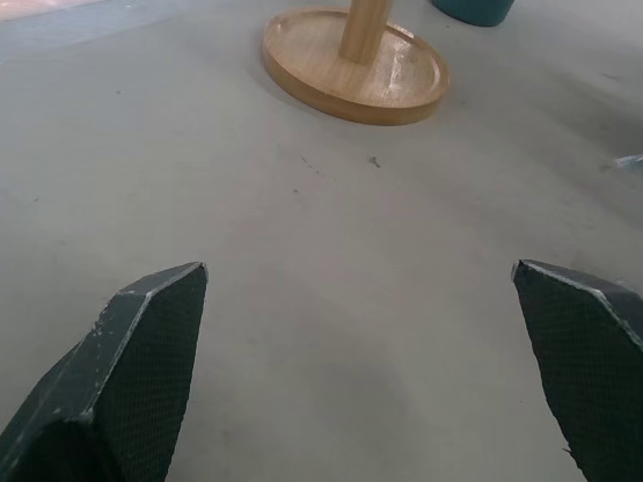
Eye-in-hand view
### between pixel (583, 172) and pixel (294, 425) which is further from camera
Pixel (583, 172)

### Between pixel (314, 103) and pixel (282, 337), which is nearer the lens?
Pixel (282, 337)

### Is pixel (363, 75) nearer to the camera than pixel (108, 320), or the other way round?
Pixel (108, 320)

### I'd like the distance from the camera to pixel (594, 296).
73 mm

